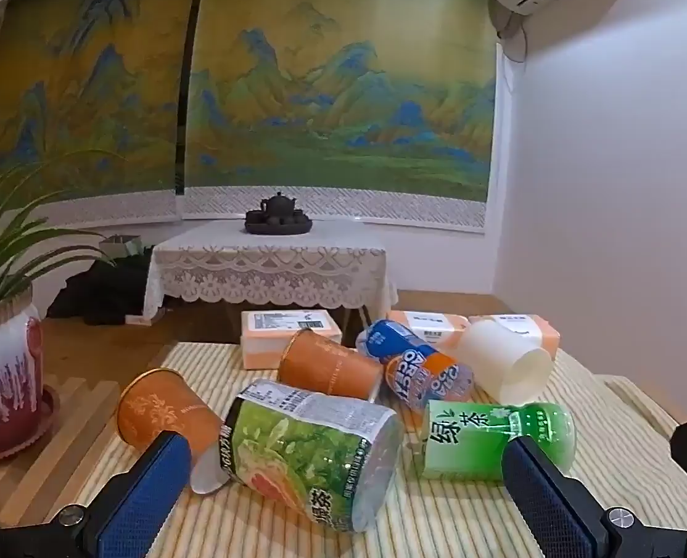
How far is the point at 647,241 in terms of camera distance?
0.871 m

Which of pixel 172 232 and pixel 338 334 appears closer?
pixel 338 334

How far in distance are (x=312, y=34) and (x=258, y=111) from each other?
471 mm

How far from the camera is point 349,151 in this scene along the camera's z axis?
1.733 meters

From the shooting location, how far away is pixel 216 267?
111.3 cm

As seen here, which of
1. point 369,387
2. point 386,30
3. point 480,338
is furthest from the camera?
point 386,30

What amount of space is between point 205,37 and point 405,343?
185.9cm

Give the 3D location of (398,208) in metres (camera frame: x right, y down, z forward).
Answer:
(0.264, -0.349, 1.823)

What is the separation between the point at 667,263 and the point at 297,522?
1.127 metres

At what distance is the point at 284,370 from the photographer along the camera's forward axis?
0.341 meters

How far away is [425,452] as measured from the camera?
0.812ft

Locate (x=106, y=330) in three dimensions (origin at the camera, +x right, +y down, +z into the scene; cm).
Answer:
(-90.6, 17.1, 124.2)

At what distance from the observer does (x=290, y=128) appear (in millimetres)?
1683

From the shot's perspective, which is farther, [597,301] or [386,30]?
[386,30]

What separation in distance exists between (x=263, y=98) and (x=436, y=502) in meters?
1.784

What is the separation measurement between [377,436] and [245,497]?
0.122m

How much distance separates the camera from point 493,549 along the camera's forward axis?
19.5 cm

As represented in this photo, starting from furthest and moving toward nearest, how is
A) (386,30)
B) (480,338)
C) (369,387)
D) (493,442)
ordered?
(386,30), (480,338), (369,387), (493,442)

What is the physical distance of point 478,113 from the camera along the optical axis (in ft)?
5.608

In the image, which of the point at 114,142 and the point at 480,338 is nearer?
the point at 480,338

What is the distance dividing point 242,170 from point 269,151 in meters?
0.152

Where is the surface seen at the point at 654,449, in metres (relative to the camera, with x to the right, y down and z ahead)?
(0.331, 0.168, 0.269)

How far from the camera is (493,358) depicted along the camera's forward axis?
0.372 meters
